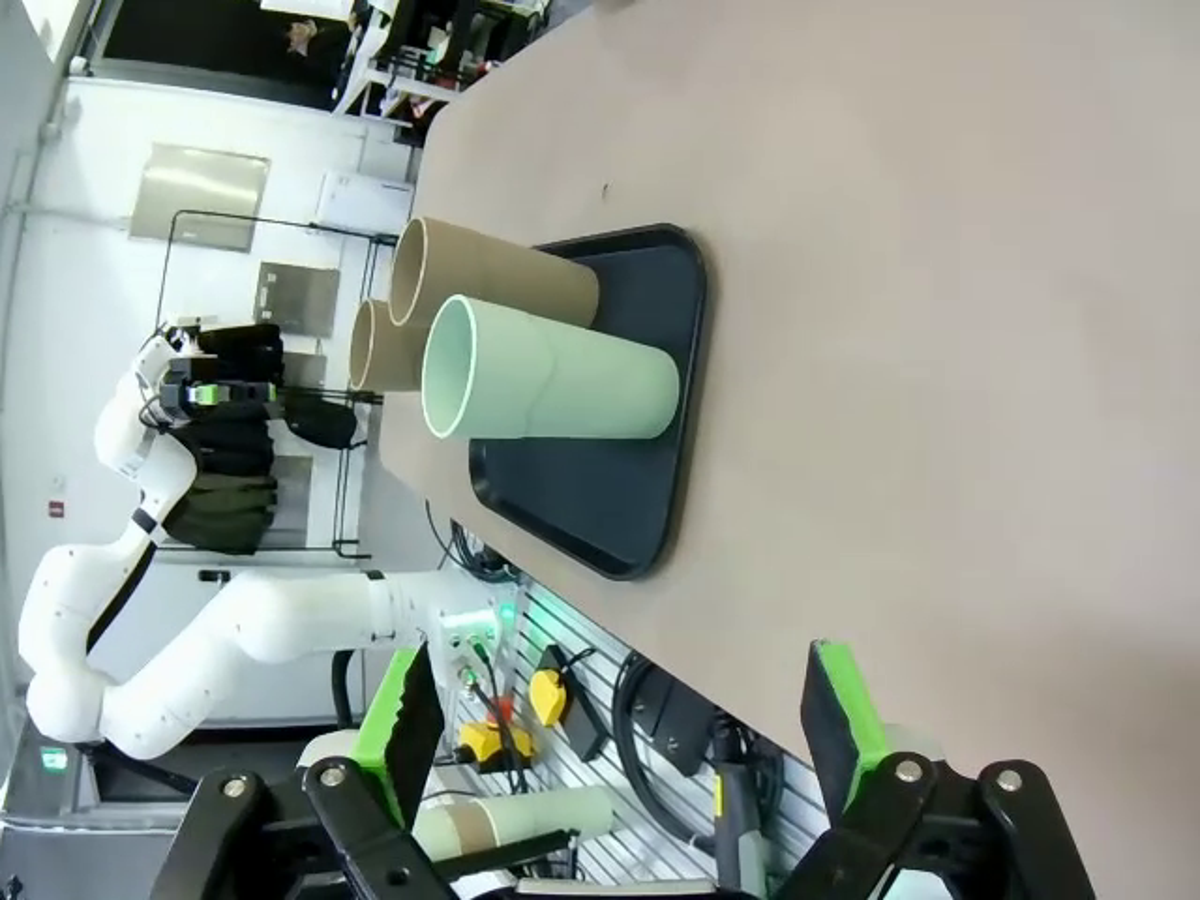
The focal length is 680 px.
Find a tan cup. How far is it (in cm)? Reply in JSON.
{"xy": [443, 261], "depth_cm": 46.6}
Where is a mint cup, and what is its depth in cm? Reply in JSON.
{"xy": [507, 374], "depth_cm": 38.1}
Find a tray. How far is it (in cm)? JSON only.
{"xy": [597, 497], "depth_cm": 54.7}
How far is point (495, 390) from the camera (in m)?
0.382
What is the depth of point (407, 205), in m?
3.985
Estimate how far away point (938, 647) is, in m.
0.297
